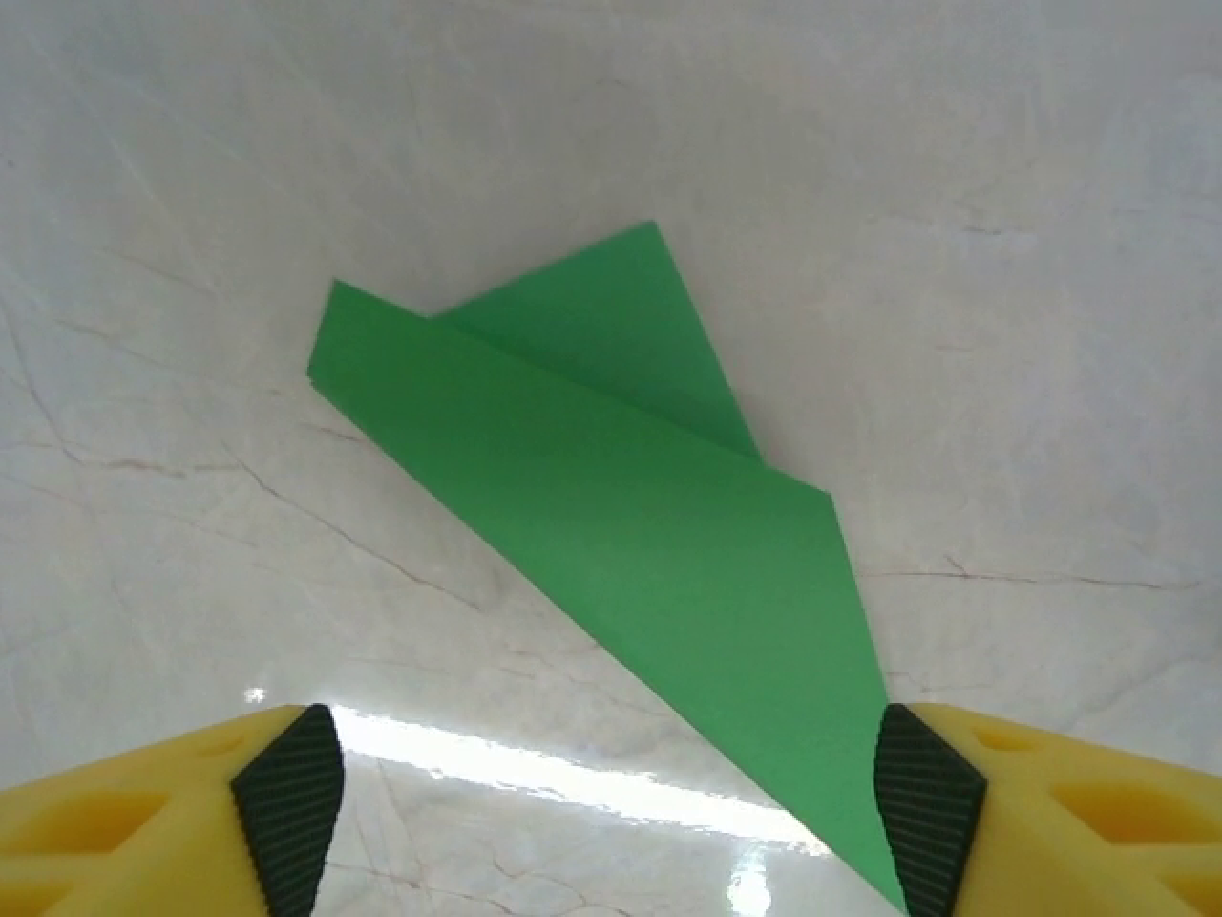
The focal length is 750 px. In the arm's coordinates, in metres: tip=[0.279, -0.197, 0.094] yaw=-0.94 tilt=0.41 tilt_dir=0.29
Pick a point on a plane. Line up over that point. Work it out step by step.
Plane: at (631, 533)
Spot straight below the gripper: (556, 603)
Offset right in the picture: about 0.016 m
Offset up in the picture: about 0.015 m
Picture right, in the arm's axes = (cos(yaw), sin(yaw)) = (cos(-0.94), sin(-0.94)) = (0.590, -0.808)
Picture up, in the arm's axes = (-sin(yaw), cos(yaw)) = (0.808, 0.590)
Move = offset right * picture right + offset up * picture up = 0.016 * (0.590, -0.808) + 0.015 * (0.808, 0.590) = (0.022, -0.004) m
Goal = tip + move = (0.279, -0.197) + (0.022, -0.004) = (0.301, -0.201) m
Distance to move = sqrt(0.022^2 + (-0.004)^2) = 0.022 m
Lined up before the move (within 0.02 m)? 0.022 >= 0.02, so no
